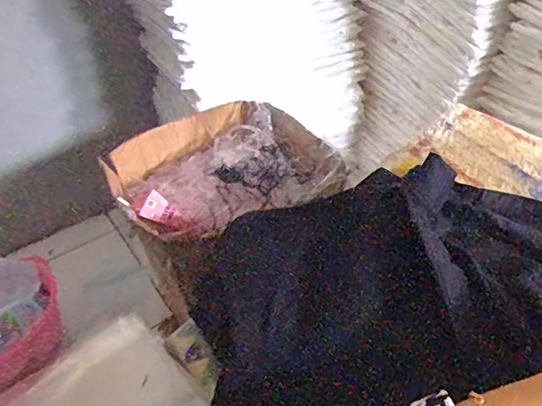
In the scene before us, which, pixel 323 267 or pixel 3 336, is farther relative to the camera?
pixel 3 336

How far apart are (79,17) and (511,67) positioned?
2.149ft

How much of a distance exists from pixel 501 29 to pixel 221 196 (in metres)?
0.50

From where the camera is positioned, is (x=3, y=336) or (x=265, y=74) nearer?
(x=3, y=336)

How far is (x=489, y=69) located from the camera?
0.81m

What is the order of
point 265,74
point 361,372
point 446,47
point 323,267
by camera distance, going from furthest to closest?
point 265,74, point 446,47, point 323,267, point 361,372

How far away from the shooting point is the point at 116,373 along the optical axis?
29.29 inches

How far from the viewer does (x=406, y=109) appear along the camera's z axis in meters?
0.94

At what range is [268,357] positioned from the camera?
0.44 meters

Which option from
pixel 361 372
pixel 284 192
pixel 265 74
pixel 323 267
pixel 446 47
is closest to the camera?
pixel 361 372

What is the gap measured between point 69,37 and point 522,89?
0.70 m

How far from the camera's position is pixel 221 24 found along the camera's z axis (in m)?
0.82

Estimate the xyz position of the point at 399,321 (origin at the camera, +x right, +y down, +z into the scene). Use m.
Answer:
(0.114, 0.105, 0.430)

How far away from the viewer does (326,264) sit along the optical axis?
0.47 metres

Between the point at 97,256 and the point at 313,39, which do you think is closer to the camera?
the point at 313,39

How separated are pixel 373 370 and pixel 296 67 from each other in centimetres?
64.2

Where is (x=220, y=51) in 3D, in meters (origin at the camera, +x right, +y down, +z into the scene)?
(-0.079, -0.246, 0.836)

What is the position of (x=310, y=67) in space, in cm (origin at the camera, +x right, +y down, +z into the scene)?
(7.7, -25.1, 93.6)

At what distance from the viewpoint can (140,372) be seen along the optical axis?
746mm

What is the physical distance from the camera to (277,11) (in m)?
0.87

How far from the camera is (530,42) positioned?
73.9cm

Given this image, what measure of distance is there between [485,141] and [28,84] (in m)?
0.65

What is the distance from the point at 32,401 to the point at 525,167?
71.1 centimetres
